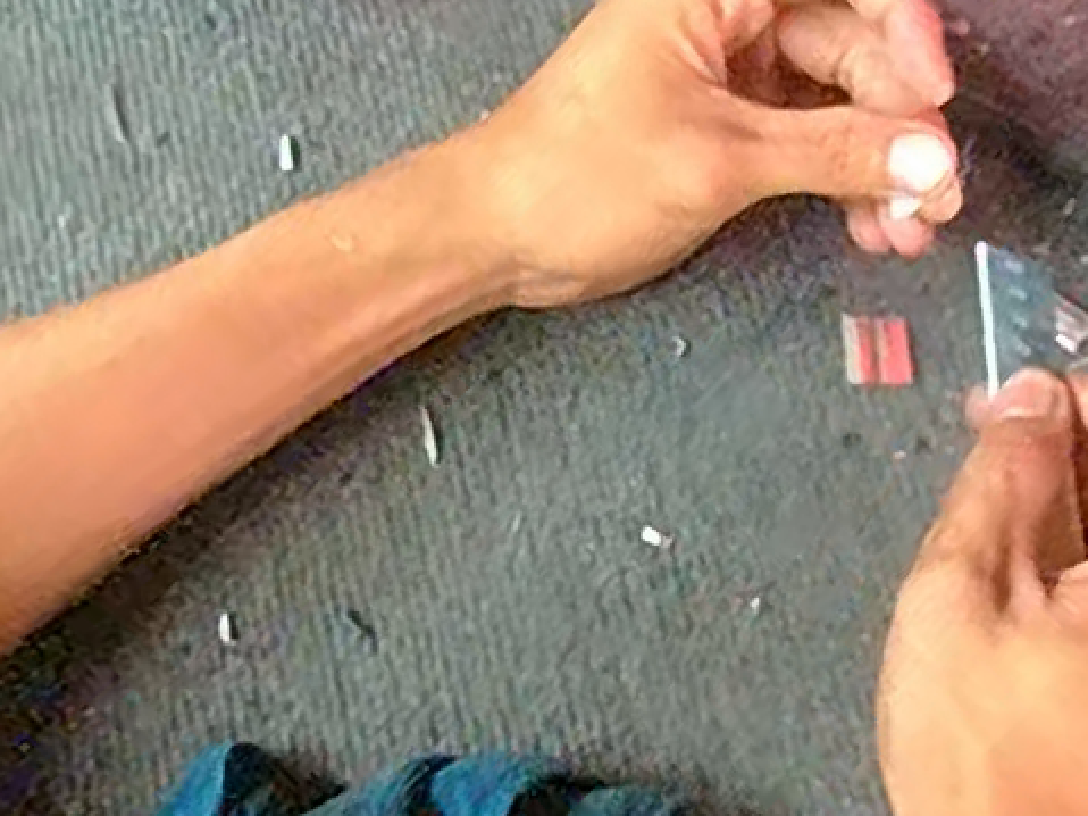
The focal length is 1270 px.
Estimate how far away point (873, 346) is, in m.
0.359
